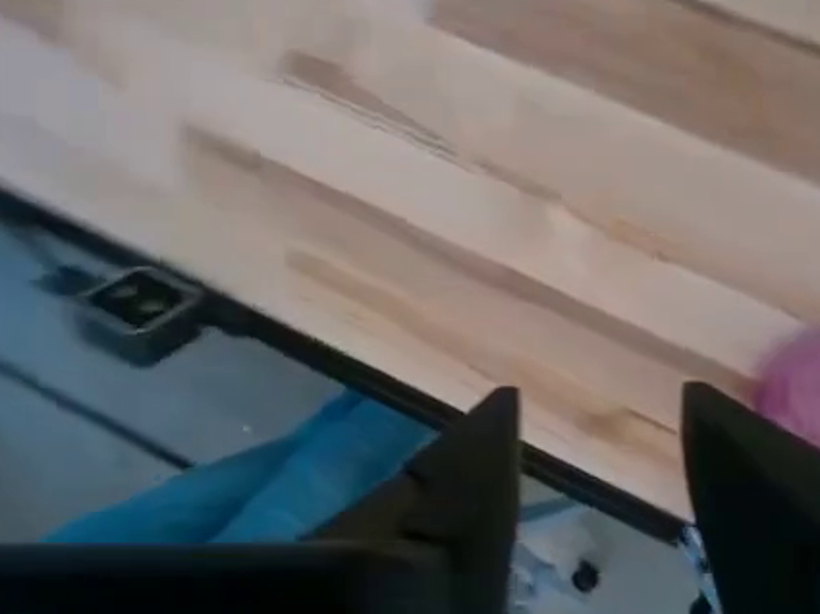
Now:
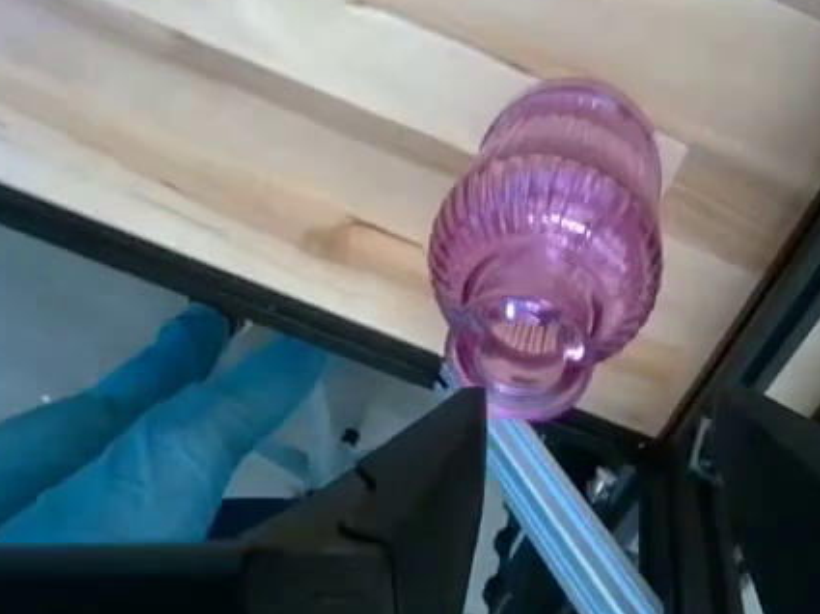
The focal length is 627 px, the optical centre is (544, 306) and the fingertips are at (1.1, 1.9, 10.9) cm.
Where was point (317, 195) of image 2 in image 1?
[601, 391]
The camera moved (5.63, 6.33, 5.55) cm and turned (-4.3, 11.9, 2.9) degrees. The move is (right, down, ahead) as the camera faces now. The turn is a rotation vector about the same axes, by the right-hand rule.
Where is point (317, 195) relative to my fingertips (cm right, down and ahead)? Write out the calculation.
Same point in image 1: (601, 391)
Lens distortion: small
With the camera's turn undone = (601, 391) rotated by (4.3, -11.9, -2.9) degrees = (473, 344)
Disparity in x = 473 - 317 = 156 px
Pixels from centre = 473 - 544 = -71 px
Depth = (focal length * move right - pixels from centre * move ahead) / disparity = (627 * 5.63 - (-71) * 5.55) / 156 = (3530.01 - (-394.05)) / 156 = 3924.06 / 156 = 25.2 cm
Right of the camera = (x - centre x) * depth / focal length = (317 - 544) * 25.2 / 627 = -9.1 cm
Down from the camera = (y - centre y) * depth / focal length = (195 - 306) * 25.2 / 627 = -4.5 cm
From the fingertips = (right, down, depth) - fingertips = (-9.1, -4.5, 25.2) - (1.1, 1.9, 10.9) = (-10.2, -6.4, 14.3) cm
Would the fingertips close on that exact spot? no
